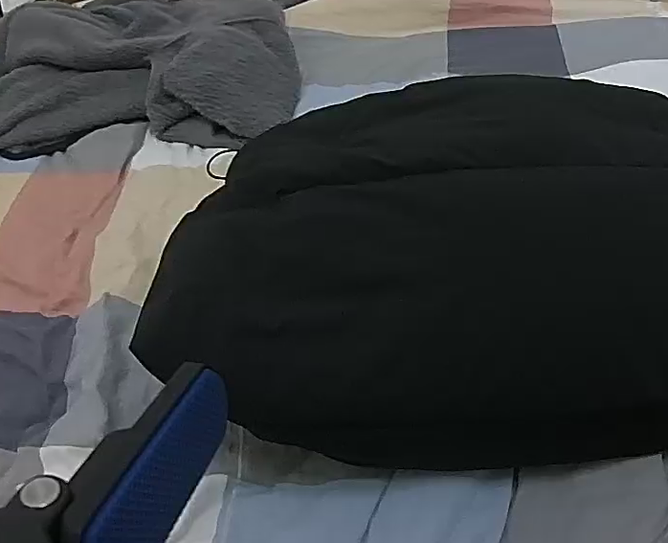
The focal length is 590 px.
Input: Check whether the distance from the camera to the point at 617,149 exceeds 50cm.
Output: no
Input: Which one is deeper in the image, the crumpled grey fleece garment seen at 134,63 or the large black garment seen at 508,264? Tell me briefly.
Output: The more distant is the crumpled grey fleece garment.
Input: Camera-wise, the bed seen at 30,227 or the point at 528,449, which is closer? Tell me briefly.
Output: It's the point at 528,449.
